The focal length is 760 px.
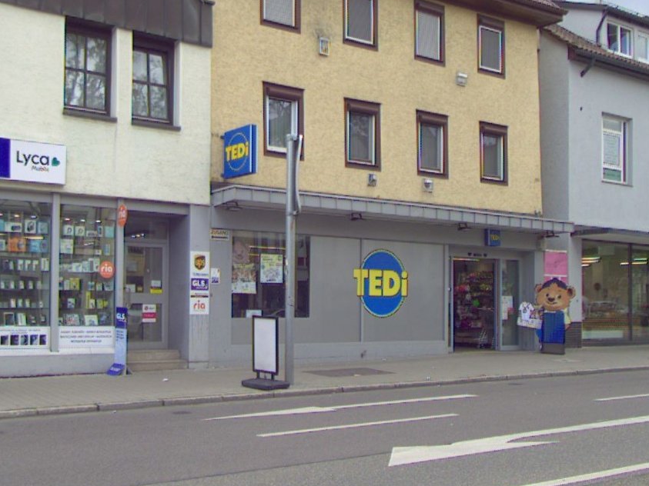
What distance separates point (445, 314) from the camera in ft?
65.0

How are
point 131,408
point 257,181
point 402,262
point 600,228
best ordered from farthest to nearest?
point 600,228
point 402,262
point 257,181
point 131,408

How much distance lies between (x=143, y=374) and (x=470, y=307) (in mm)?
12144

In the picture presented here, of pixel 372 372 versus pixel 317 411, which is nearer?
pixel 317 411

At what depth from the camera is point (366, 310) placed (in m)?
17.6

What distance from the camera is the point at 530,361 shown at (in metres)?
16.8

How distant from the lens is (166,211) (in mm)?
15261

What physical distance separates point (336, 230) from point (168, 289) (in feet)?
13.4

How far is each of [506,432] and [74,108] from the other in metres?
9.42

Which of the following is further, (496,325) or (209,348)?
(496,325)

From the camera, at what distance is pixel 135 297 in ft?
48.7

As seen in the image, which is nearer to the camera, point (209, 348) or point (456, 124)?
point (209, 348)

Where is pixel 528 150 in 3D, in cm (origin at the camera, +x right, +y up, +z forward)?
(541, 238, 2173)

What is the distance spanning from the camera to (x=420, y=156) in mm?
19355

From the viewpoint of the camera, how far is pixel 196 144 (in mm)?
15006

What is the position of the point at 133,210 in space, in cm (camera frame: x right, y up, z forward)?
(-385, 64, 1491)

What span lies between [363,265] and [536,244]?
626 cm

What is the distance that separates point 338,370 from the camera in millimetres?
14402

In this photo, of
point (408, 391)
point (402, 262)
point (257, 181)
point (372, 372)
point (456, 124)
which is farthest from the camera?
point (456, 124)

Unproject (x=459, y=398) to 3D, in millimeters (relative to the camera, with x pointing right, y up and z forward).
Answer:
(1865, -2128, 10995)

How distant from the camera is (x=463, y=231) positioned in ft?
64.8

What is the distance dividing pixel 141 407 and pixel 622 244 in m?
18.7

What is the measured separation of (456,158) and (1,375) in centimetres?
1234
